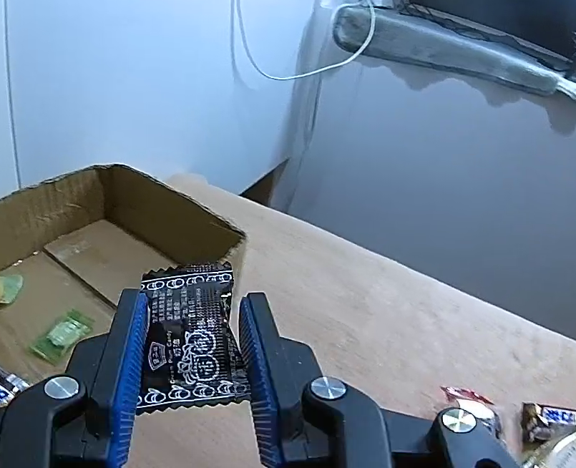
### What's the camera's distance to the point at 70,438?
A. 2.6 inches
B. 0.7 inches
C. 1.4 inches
A

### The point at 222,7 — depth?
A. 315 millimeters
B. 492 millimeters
B

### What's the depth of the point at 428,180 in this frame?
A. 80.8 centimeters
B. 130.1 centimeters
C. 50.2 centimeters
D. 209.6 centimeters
A

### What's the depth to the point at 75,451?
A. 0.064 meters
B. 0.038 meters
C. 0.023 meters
A

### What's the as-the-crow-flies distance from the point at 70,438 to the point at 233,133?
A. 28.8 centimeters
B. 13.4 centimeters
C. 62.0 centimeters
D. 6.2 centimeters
C

